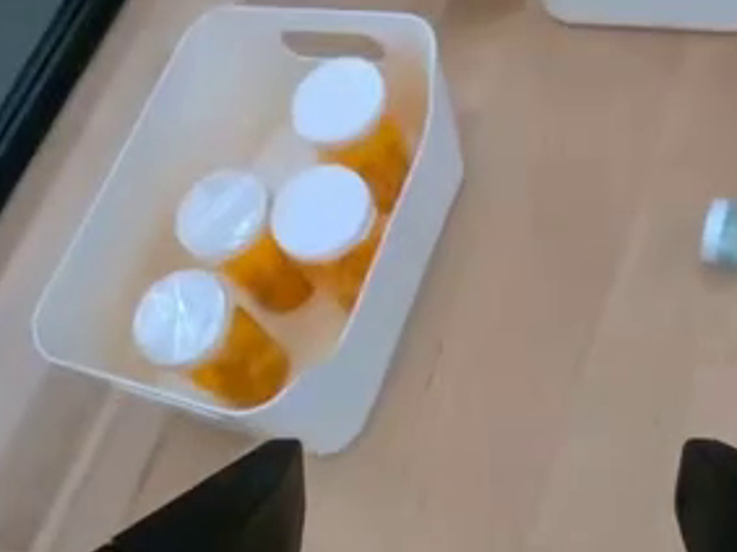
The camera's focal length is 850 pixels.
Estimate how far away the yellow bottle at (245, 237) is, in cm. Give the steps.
Real size ≈ 7.6 cm
Opposite edges: (194, 186), (306, 298)
Apparent size = √((306 - 194)² + (298 - 186)²) = 158 px
Distance = focal length · real size / apparent size = 850 · 7.6 / 158 = 40.9 cm
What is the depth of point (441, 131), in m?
0.395
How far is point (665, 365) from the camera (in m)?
0.365
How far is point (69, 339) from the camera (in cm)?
38.5
